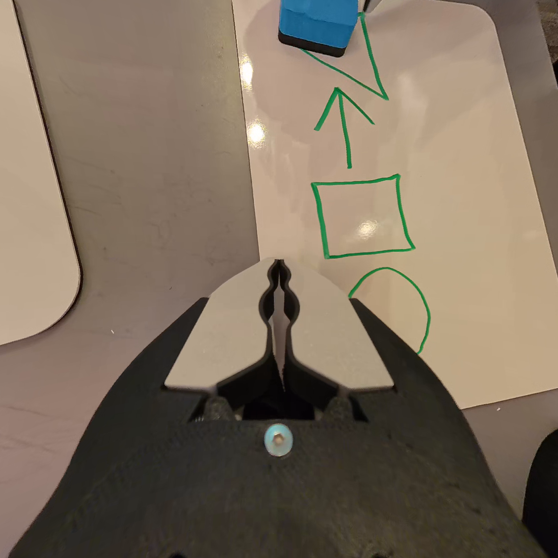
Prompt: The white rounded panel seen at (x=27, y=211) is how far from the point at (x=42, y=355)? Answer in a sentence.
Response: The segment joining the point at (x=42, y=355) and the white rounded panel seen at (x=27, y=211) has a length of 7.7 cm.

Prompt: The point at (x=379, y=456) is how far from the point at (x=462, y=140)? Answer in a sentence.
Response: The segment joining the point at (x=462, y=140) and the point at (x=379, y=456) has a length of 23.6 cm.

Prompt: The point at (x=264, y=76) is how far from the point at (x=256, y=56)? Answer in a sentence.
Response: The segment joining the point at (x=256, y=56) and the point at (x=264, y=76) has a length of 1.6 cm.

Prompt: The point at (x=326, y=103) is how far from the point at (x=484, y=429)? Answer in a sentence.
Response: The segment joining the point at (x=484, y=429) and the point at (x=326, y=103) has a length of 24.9 cm.

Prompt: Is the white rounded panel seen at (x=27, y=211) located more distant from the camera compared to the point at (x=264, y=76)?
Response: No.

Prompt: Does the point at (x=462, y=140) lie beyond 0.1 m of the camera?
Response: Yes.

